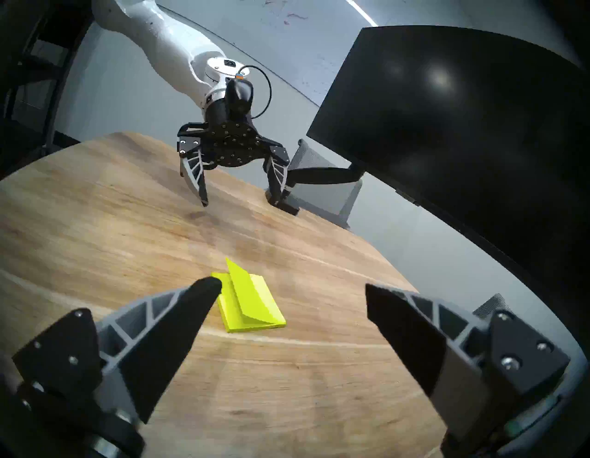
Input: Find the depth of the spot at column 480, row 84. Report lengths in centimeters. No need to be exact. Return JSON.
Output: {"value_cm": 31}
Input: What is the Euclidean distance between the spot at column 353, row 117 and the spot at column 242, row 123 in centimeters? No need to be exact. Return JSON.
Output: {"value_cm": 35}
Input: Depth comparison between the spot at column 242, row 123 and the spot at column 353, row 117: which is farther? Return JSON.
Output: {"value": "spot at column 353, row 117"}
